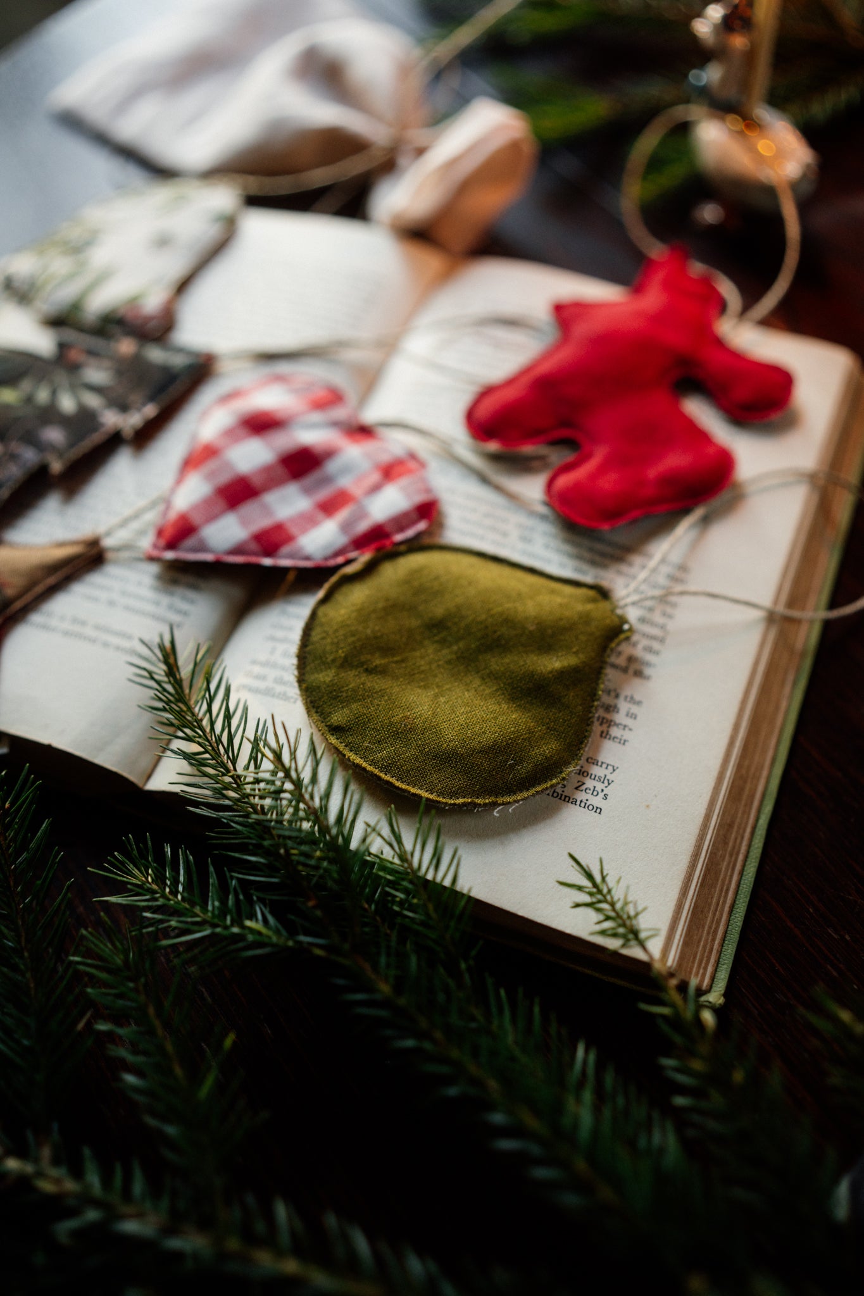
From the camera's viewpoint, the farther of the spruce sprig located at (404, 967) and the red fabric gingerbread man ornament located at (632, 398) is the red fabric gingerbread man ornament.
The camera is separated from the red gingham heart ornament located at (290, 482) by 0.308 metres.
From the viewpoint of this photo, the olive green fabric ornament located at (457, 671) is 0.278 metres away.
Comparing the string hanger loop located at (657, 247) with the spot at pixel (542, 377), the nearer to the camera is the spot at pixel (542, 377).
